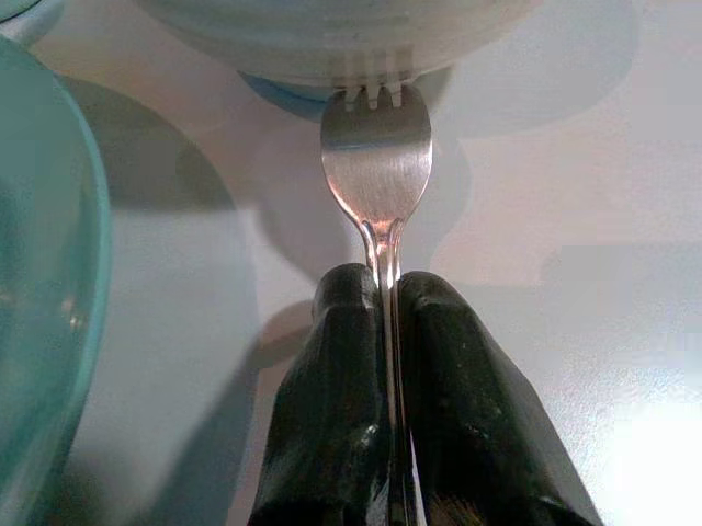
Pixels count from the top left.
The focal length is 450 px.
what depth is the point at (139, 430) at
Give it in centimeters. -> About 10.3cm from the camera.
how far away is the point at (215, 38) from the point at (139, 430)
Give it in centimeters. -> About 8.8cm.
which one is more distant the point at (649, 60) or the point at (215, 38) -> The point at (649, 60) is the farther one.
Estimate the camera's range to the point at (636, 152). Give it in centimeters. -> That's 12.9cm.
